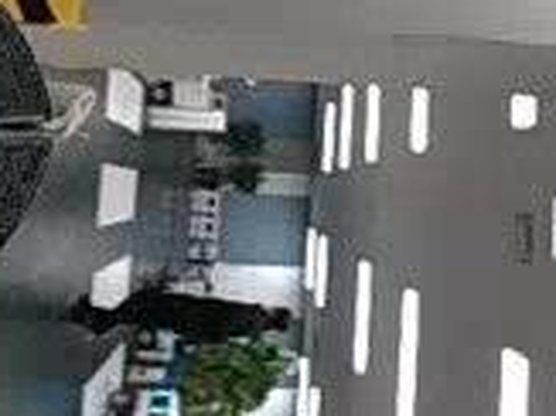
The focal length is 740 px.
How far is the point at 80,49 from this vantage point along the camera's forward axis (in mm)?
2188

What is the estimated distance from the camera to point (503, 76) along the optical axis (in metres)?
2.249

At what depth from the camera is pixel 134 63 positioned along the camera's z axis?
2366 mm

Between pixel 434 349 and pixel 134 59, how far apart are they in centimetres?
391.9

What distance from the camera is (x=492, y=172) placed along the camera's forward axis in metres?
4.360

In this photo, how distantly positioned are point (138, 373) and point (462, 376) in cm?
495.7

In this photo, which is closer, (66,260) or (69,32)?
(69,32)

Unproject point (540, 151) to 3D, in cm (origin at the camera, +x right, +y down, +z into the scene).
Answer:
(131.8, -28.5, 365.8)

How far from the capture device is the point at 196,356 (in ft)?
30.371

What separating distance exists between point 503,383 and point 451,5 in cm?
275.0

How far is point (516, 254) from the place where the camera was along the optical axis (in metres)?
3.895

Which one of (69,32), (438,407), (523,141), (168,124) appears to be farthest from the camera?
(168,124)

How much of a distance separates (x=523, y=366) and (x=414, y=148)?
299.2cm

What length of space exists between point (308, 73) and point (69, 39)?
0.773m

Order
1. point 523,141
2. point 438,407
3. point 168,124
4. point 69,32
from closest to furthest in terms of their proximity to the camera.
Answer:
point 69,32
point 523,141
point 438,407
point 168,124

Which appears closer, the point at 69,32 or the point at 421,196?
the point at 69,32

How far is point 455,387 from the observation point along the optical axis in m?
4.999

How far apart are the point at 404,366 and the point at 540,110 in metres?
3.144

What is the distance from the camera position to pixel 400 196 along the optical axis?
6.957m

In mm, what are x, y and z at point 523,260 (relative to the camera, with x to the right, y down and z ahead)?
(1261, 265, 3803)

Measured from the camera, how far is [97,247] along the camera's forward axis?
6.470 metres

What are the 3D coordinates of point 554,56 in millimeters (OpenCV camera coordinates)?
(742, -407, 1927)
